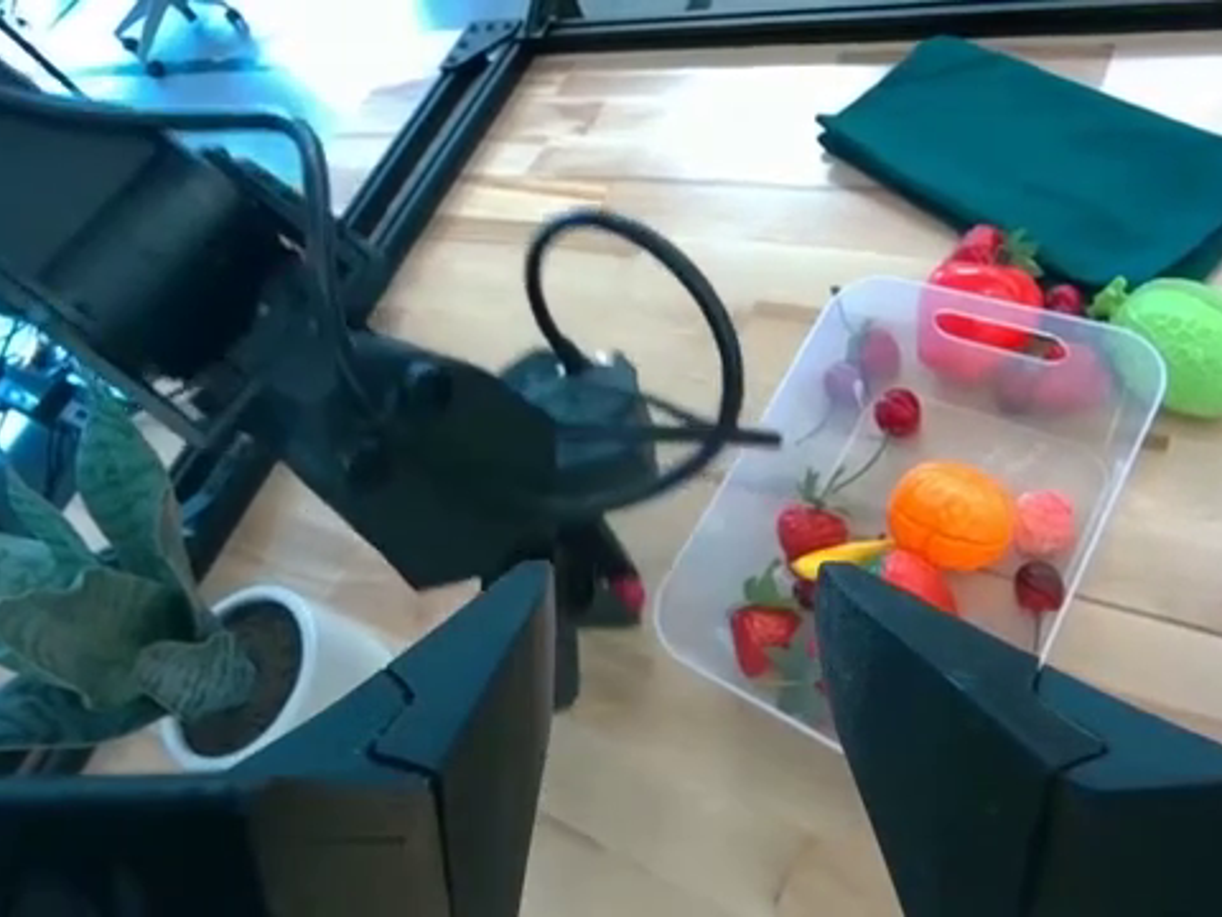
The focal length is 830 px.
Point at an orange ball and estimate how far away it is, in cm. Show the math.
Location: (950, 508)
Edge pixels: (897, 487), (1009, 543)
Span in pixels = √((1009 - 897)² + (543 - 487)²) = 125 px
Real span ≈ 5.0 cm
Distance from the camera = focal length × real span / span in pixels = 830 × 5.0 / 125 = 33.2 cm
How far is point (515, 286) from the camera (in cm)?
58.7
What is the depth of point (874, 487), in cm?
41.5
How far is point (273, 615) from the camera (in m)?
0.423
